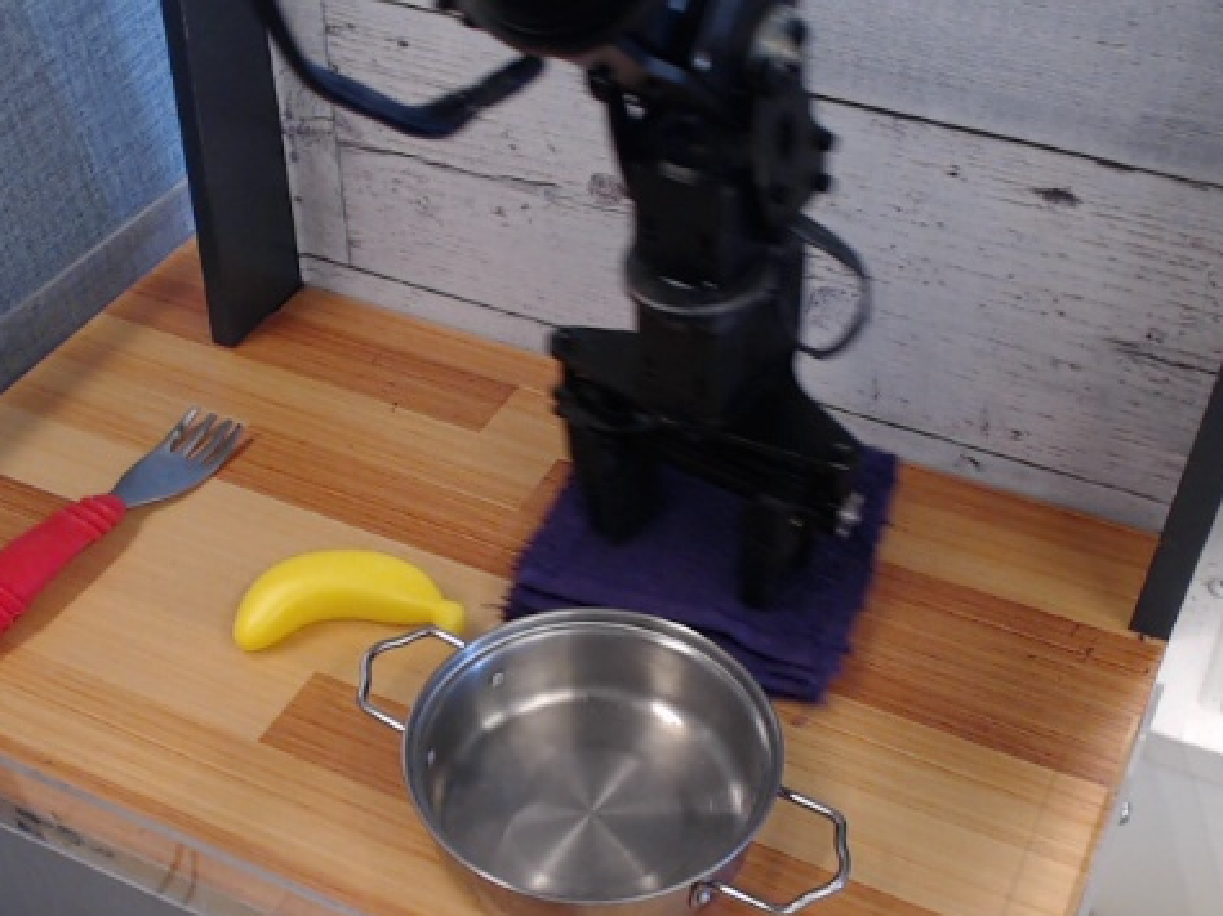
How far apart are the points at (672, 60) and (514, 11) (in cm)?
5.2
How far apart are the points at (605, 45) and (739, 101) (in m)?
0.07
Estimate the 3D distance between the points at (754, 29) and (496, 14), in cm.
7.6
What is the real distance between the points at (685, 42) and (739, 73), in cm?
2.1
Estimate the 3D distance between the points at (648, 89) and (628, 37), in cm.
5.8
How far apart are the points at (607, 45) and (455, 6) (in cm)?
4.3
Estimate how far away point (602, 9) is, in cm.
28.8
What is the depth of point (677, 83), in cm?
32.8
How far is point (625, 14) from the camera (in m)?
0.29
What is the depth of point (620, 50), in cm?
31.3
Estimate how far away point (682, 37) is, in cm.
33.2
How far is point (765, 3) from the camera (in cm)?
34.6
